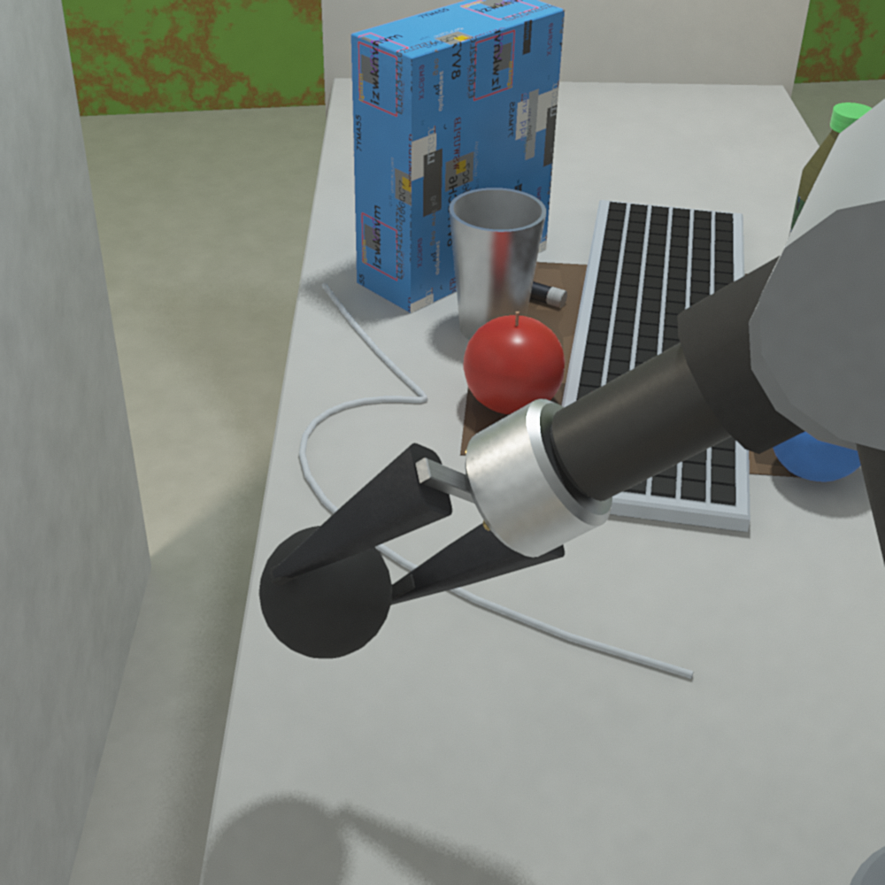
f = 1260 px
The box located at (447,132) sits 0.947 meters from the camera.
Seen from the camera, the ball located at (327,602) lies at a depth of 0.562 meters.
In the real scene, the ball located at (327,602) and the box located at (447,132) are separated by 0.493 meters, point to point.
Between the cup located at (494,253) and the point at (773,256), the one that lies farther from the camera is the point at (773,256).
The camera is separated from the point at (157,696) by 1.685 meters.
Of the point at (771,205) and the point at (550,312), the one nearer the lens is the point at (550,312).
From the lens, the point at (613,232) is about 1.096 meters away.
